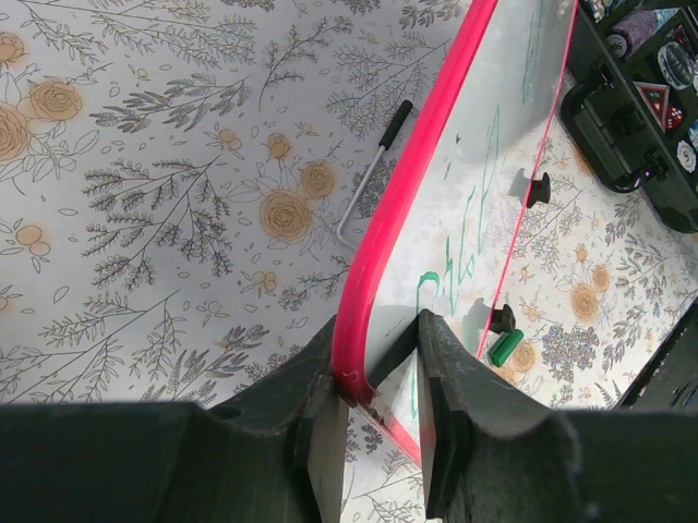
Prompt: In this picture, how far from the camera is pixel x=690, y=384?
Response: 51.8 centimeters from the camera.

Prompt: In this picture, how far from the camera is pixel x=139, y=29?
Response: 34.3 centimeters from the camera.

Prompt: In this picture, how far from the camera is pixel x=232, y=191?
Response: 34.9 centimeters from the camera.

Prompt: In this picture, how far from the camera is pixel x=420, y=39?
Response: 44.5 centimeters from the camera.

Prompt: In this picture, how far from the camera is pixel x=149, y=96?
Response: 33.8 centimeters from the camera.

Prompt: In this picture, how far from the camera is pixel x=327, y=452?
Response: 8.9 centimeters from the camera.

